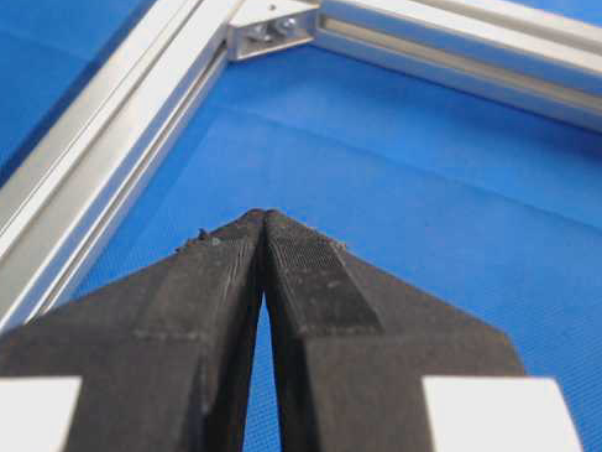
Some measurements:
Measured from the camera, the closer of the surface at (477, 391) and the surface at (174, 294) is the surface at (477, 391).
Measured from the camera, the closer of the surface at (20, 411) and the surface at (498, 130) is the surface at (20, 411).
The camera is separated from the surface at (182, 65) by 27.6 cm.
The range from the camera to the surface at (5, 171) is 26.8 cm.
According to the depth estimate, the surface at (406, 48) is 30.7 cm from the camera.
